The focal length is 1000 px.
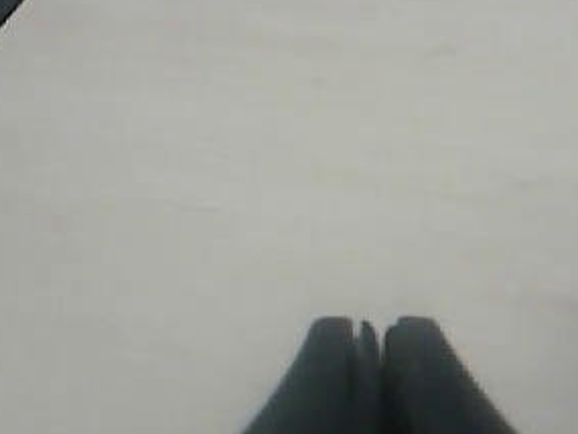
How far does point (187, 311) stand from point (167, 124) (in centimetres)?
13.8

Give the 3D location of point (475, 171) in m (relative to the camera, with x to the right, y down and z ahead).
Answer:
(0.091, -0.022, 0.479)

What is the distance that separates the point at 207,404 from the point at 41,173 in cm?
16.2

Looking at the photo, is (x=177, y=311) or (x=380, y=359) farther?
(x=177, y=311)

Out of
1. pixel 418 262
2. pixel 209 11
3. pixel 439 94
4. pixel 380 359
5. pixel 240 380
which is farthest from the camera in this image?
pixel 209 11

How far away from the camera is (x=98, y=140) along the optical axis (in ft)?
1.608

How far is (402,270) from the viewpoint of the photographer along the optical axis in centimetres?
41.8

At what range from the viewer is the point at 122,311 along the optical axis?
39.4 cm

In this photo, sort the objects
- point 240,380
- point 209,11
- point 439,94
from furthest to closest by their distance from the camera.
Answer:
point 209,11, point 439,94, point 240,380

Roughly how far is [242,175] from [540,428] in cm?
18.9

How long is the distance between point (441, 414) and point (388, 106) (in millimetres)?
443

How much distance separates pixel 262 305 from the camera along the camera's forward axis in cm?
39.9

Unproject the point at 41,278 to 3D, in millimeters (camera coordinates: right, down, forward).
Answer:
(-97, 24, 409)

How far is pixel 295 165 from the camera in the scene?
47.9cm

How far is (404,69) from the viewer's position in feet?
1.831

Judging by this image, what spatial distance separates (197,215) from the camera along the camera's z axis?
17.47 inches

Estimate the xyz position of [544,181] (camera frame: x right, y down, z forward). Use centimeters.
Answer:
(12.3, -1.7, 47.2)

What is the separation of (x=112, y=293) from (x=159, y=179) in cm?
7.9

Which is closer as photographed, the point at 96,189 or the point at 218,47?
the point at 96,189

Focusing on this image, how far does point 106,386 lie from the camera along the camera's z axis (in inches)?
14.33

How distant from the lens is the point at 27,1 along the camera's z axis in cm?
61.0

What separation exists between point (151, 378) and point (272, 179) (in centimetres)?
13.2

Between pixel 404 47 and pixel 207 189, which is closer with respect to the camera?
pixel 207 189
